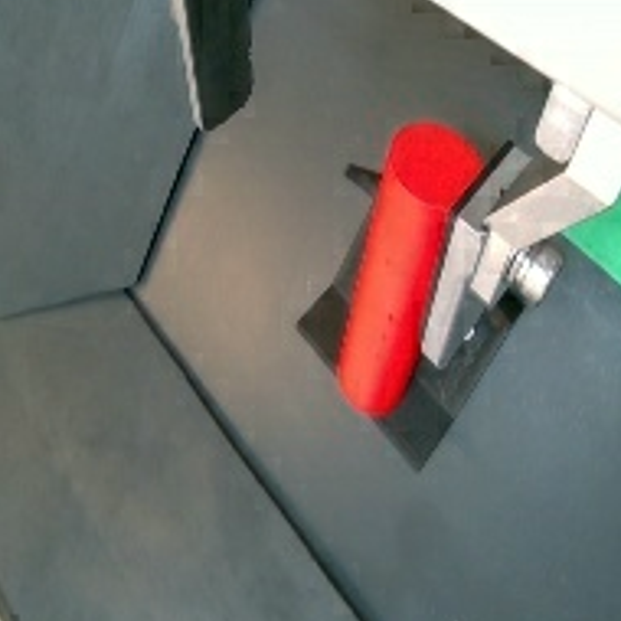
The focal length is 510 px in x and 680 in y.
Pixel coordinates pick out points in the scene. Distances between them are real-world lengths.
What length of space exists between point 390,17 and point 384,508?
0.28 metres

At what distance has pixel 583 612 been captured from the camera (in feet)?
1.13

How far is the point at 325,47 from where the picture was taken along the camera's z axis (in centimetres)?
40.0

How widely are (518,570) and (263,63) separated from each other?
0.35 metres

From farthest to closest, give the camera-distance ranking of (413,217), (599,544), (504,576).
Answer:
(504,576)
(599,544)
(413,217)

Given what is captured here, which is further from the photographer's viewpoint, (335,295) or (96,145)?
(96,145)

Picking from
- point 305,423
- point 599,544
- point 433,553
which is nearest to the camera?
point 599,544

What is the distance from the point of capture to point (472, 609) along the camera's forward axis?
378 millimetres

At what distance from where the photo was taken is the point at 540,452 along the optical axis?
0.35 m

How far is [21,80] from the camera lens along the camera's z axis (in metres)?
0.42

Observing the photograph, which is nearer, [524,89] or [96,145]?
[524,89]

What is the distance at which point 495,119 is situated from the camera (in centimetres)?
34.7

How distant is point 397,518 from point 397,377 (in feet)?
0.38

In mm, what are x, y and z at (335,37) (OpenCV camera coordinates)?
(19, -160, 395)

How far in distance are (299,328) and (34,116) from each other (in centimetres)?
27.3

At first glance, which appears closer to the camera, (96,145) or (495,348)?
(495,348)

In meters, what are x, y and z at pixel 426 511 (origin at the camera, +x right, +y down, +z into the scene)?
(0.088, 0.114, 0.389)

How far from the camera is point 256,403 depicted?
17.95 inches

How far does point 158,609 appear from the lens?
0.41 m

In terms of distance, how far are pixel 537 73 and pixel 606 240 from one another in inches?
4.07

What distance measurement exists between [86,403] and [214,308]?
0.14m

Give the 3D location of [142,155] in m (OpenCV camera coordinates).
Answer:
(-0.153, -0.106, 0.457)

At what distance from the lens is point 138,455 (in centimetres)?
45.4
